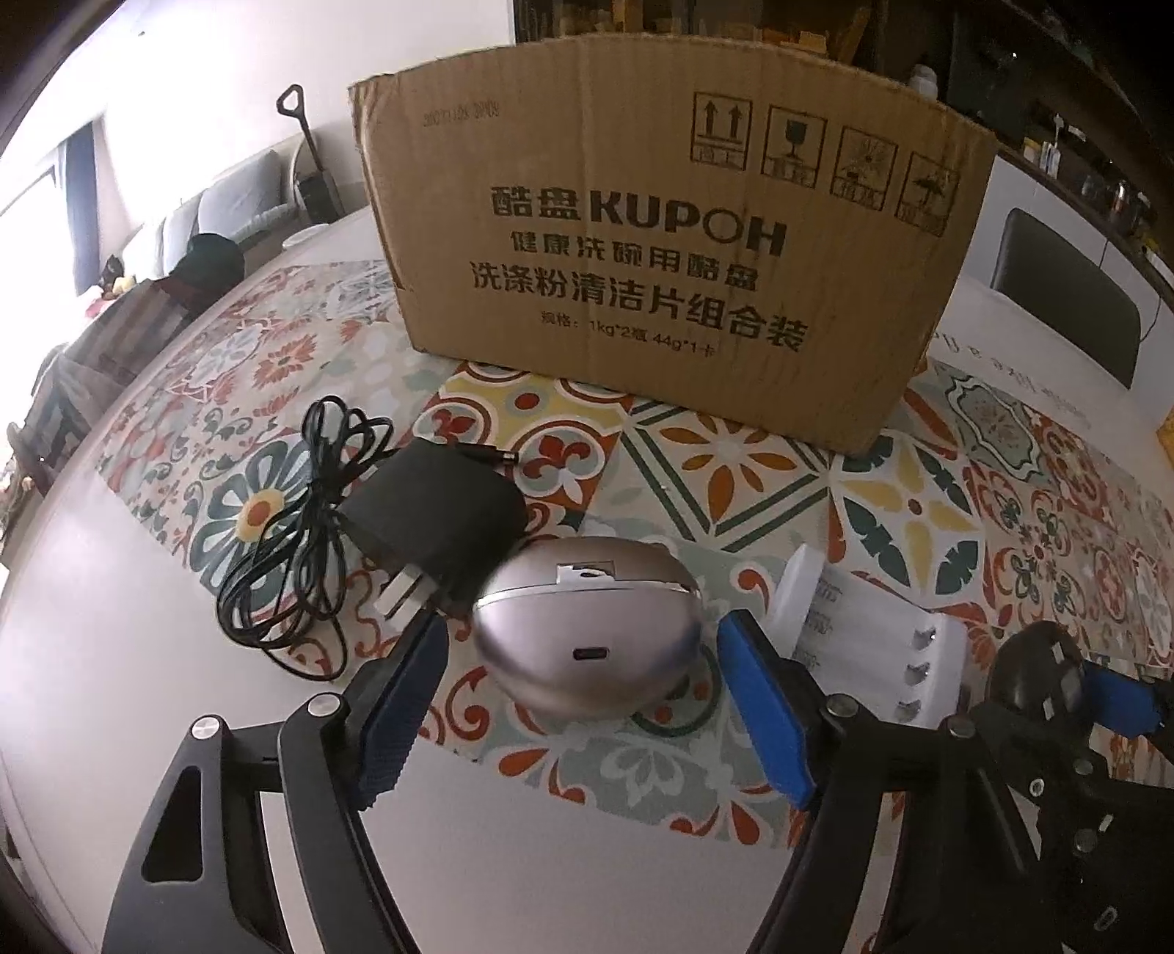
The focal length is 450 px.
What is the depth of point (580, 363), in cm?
19.4
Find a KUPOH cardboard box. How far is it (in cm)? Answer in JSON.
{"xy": [719, 227], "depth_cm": 12.1}
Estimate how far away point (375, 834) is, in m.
0.10
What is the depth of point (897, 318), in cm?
11.7
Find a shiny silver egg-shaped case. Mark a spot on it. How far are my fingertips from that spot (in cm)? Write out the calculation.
Where the fingertips would meet: pixel (581, 616), depth ≈ 13.1 cm
Shiny silver egg-shaped case: pixel (585, 627), depth ≈ 10.7 cm
Forward = object depth - fingertip depth = 10.7 - 13.1 = -2.4 cm
Right of the fingertips ≈ 0.1 cm
Down from the fingertips ≈ -0.3 cm
Distance = √(forward² + right² + down²) = √((-2.4)² + 0.1² + (-0.3)²) = 2.4 cm
